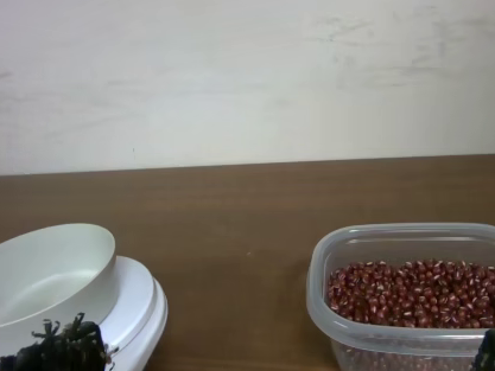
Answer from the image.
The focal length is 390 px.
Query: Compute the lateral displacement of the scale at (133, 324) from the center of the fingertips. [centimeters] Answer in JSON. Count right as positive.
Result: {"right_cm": -12.4}
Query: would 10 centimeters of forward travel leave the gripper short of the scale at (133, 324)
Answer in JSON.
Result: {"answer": true}
